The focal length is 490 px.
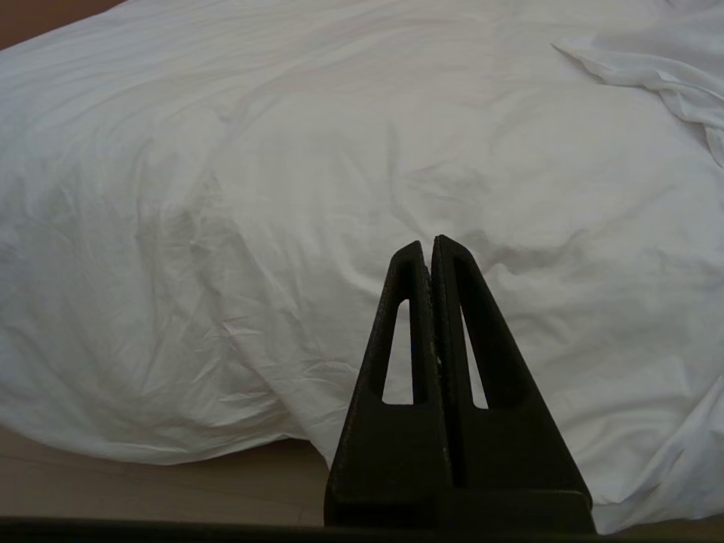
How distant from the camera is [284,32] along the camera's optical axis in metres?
0.798

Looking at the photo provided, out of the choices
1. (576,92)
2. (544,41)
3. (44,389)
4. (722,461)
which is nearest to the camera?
(722,461)

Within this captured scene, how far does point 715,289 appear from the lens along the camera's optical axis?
1.410ft

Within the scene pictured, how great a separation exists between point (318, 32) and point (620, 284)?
0.608 m

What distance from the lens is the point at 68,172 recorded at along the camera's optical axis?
565 mm

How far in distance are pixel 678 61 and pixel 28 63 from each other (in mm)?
850

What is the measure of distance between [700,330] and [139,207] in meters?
0.576

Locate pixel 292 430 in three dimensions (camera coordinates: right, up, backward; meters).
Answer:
(-0.089, -0.205, -0.639)

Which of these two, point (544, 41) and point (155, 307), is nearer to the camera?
point (155, 307)

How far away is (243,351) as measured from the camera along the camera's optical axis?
0.531 metres

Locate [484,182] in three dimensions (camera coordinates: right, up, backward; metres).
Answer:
(0.122, 0.088, -0.484)

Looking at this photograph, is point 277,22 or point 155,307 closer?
point 155,307

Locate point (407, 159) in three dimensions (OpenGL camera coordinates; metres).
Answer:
(0.048, 0.115, -0.508)

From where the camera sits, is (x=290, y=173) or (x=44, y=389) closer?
(x=290, y=173)

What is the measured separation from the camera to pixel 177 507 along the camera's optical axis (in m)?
0.823

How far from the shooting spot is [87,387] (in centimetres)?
63.9

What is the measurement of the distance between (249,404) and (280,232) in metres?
0.227

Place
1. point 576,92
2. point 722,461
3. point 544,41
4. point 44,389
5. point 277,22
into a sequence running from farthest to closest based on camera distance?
point 277,22 > point 544,41 > point 44,389 > point 576,92 > point 722,461

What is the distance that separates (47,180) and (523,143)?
52.3 cm

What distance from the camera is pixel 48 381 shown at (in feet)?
2.210

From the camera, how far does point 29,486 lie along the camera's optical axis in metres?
0.869

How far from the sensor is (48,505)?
844 millimetres

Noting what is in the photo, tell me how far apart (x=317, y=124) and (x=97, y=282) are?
30.8 centimetres
